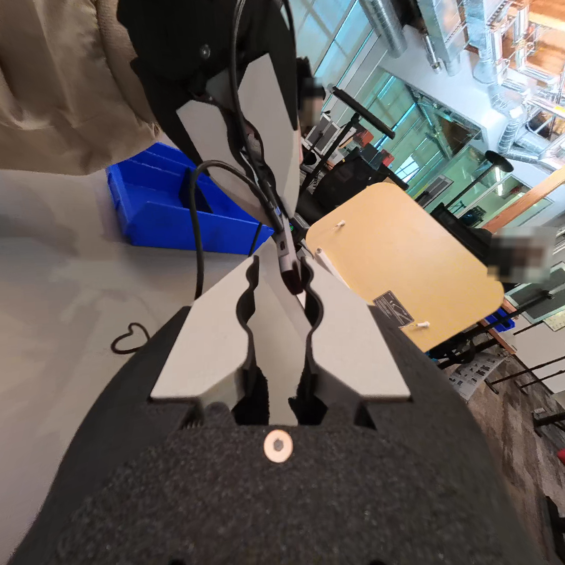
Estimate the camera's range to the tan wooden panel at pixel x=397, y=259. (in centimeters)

about 47.4 cm

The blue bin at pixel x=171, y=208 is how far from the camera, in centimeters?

about 36.7 cm

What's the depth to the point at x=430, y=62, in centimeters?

about 454.6 cm

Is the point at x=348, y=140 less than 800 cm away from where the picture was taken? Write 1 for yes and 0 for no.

1

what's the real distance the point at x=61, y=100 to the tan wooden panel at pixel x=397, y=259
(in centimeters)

about 51.3 cm

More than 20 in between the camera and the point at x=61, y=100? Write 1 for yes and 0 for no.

0

